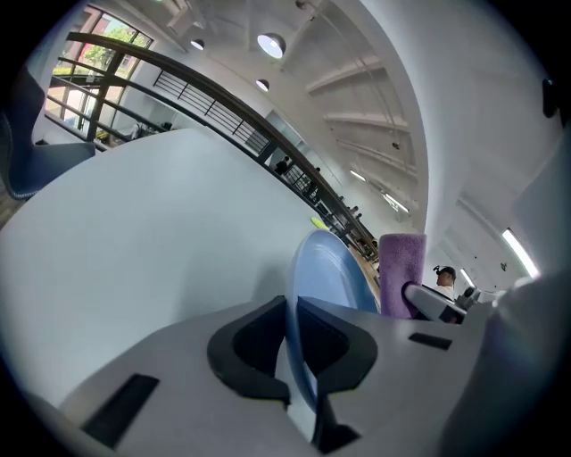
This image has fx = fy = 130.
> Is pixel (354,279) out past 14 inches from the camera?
No.
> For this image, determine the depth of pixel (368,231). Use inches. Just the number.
209.8
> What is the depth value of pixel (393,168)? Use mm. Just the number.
3742
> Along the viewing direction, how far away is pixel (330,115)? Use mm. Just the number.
4593
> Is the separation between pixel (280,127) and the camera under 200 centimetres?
No.
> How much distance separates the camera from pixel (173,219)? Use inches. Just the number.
6.2
